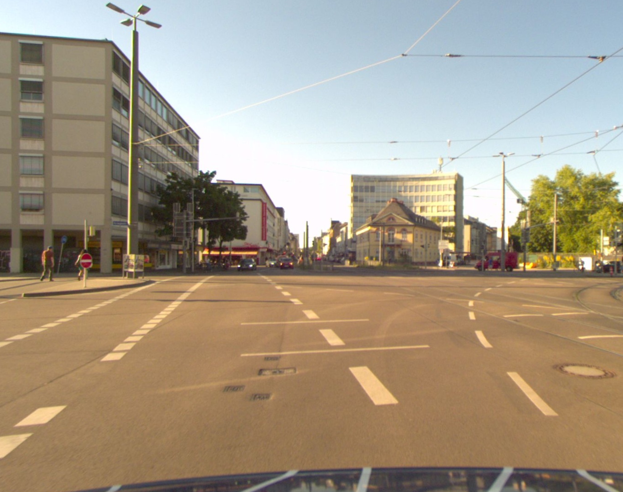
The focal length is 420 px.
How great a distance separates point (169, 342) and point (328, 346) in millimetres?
3127

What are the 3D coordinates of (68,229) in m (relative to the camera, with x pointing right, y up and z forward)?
(-19.66, 1.34, 37.96)

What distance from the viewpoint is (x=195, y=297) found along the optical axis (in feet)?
52.6

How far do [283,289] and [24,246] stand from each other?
100 ft

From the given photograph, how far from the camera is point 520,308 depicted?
12317 millimetres

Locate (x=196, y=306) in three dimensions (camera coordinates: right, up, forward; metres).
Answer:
(-3.40, -1.91, 13.54)

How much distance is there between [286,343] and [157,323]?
419cm

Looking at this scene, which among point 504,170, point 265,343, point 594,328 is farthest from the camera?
point 504,170

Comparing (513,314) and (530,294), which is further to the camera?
(530,294)

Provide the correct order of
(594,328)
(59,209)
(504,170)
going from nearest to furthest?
(594,328) → (59,209) → (504,170)

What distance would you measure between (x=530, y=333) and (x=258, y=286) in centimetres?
1465

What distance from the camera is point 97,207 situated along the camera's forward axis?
125 ft

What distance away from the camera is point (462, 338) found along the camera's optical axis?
316 inches

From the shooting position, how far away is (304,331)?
915 cm

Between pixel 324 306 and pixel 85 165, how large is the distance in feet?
106

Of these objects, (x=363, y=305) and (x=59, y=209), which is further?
(x=59, y=209)

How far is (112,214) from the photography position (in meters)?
38.2

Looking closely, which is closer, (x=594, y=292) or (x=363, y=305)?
(x=363, y=305)

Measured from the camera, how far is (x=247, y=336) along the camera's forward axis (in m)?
8.78

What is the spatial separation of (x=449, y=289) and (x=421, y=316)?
31.9 feet

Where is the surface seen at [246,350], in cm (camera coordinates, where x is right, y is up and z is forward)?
(-108, -185, 755)

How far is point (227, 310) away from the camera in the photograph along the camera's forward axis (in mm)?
12582

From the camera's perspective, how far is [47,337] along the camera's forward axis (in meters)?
9.26
